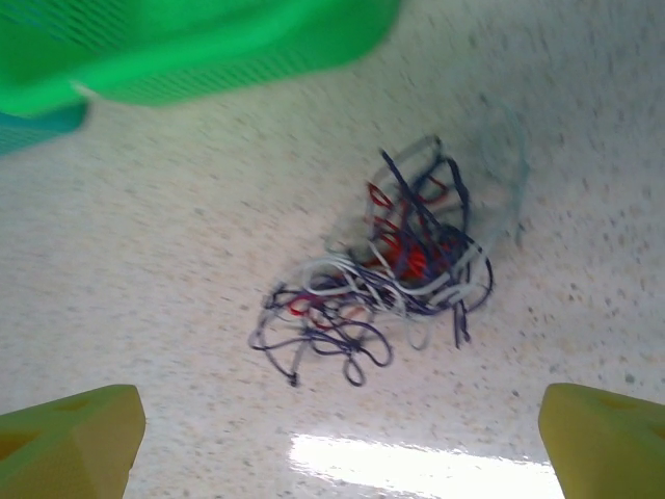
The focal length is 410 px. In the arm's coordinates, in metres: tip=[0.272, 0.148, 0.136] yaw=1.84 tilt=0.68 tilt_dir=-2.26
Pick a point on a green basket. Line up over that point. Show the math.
Green basket: pixel (153, 52)
Spot straight below the gripper: (443, 338)
Gap right in the image ≈ -0.092 m
Gap up in the image ≈ 0.122 m
Image right, in the arm's axes = (cos(yaw), sin(yaw)) = (cos(1.84), sin(1.84)) = (-0.266, 0.964)
Image up, in the arm's axes = (-sin(yaw), cos(yaw)) = (-0.964, -0.266)
Move = gap right × image right + gap up × image up = -0.092 × (-0.266, 0.964) + 0.122 × (-0.964, -0.266) = (-0.093, -0.121) m
Target = tip + move = (0.272, 0.148) + (-0.093, -0.121) = (0.179, 0.027) m
Distance to move = √((-0.093)² + (-0.121)²) = 0.153 m
Lined up before moving (within 0.02 m)? 0.153 ≥ 0.02, so no
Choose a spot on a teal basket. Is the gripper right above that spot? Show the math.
Teal basket: pixel (19, 132)
Spot straight below the gripper: (443, 338)
Gap right in the image ≈ -0.299 m
Gap up in the image ≈ 0.144 m
Image right, in the arm's axes = (cos(yaw), sin(yaw)) = (cos(1.84), sin(1.84)) = (-0.266, 0.964)
Image up, in the arm's axes = (-sin(yaw), cos(yaw)) = (-0.964, -0.266)
Move = gap right × image right + gap up × image up = -0.299 × (-0.266, 0.964) + 0.144 × (-0.964, -0.266) = (-0.059, -0.327) m
Target = tip + move = (0.272, 0.148) + (-0.059, -0.327) = (0.213, -0.179) m
Distance to move = √((-0.059)² + (-0.327)²) = 0.332 m
Lined up (within 0.02 m)? 0.332 ≥ 0.02, so no
